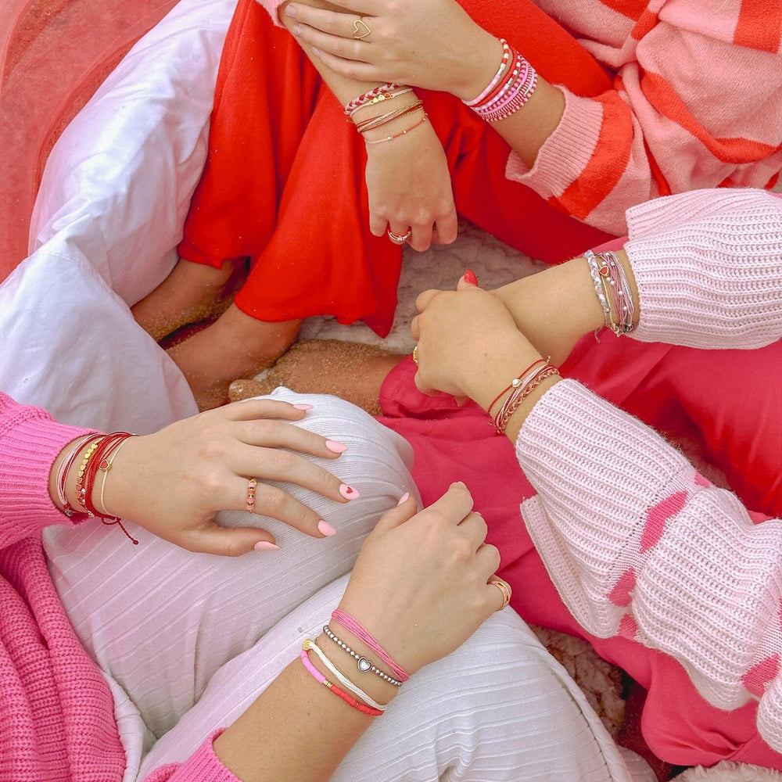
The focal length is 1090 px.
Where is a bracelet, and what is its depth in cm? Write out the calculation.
Position in the image: (65, 474)
Opposite edges: (63, 512), (78, 438)
Span in pixels = √((78 − 63)² + (512 − 438)²) = 76 px
Actual span ≈ 5.3 cm
Depth = focal length × actual span / span in pixels = 1090 × 5.3 / 76 = 76.0 cm
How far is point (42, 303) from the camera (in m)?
0.866
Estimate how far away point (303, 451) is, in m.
0.765
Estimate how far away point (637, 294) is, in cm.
80.5
